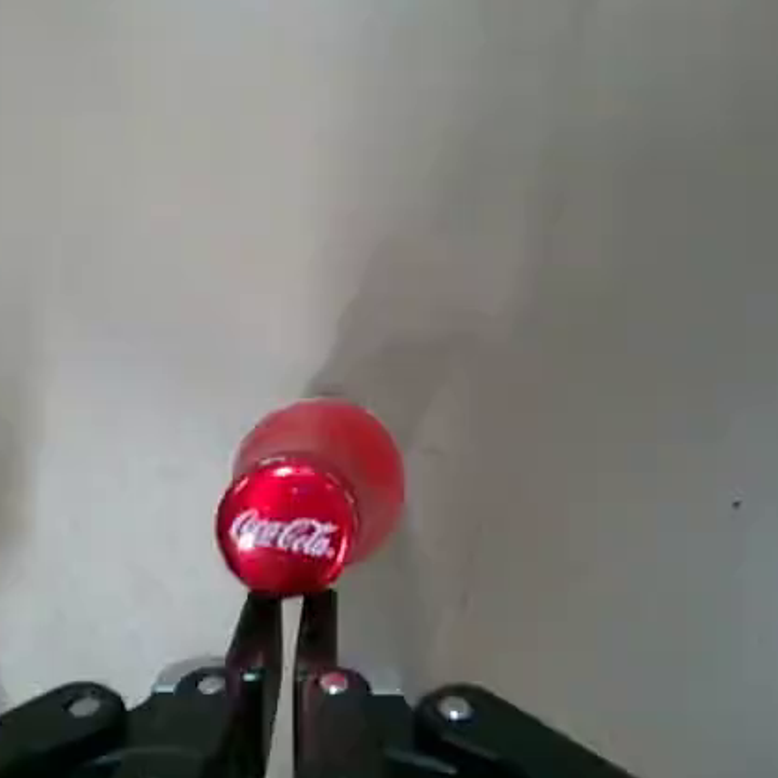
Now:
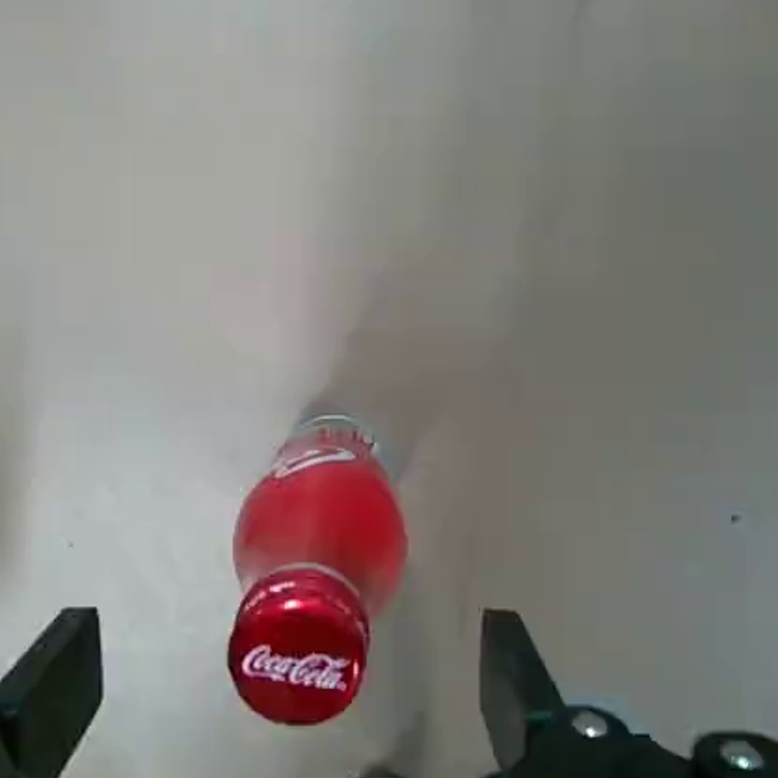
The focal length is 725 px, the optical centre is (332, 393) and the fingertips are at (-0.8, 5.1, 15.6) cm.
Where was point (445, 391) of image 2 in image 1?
[446, 375]
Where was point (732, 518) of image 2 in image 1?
[730, 504]
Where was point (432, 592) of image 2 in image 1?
[431, 575]
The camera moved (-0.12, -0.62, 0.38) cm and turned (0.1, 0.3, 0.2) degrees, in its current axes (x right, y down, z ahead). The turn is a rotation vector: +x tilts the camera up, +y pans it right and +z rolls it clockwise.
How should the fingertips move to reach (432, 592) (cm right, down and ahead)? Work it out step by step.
Same point in image 1: (431, 575)
Lens distortion: small
Corrected for the turn = (431, 575) rotated by (-0.1, -0.3, -0.2) degrees = (428, 576)
Disparity in y = 576 - 592 = -16 px
Pixels from centre = 576 - 393 = 183 px
Depth = (focal length * move down - pixels from centre * move ahead) / disparity = (725 * (-0.62) - 183 * 0.38) / (-16) = (-449.5 - 69.54) / (-16) = -519.04 / (-16) = 32.4 cm
Right of the camera = (x - centre x) * depth / focal length = (432 - 332) * 32.4 / 725 = 4.5 cm
Down from the camera = (y - centre y) * depth / focal length = (592 - 393) * 32.4 / 725 = 8.9 cm
From the fingertips = (right, down, depth) - fingertips = (4.5, 8.9, 32.4) - (-0.8, 5.1, 15.6) = (5.3, 3.8, 16.8) cm
Is that point where the fingertips would close? no
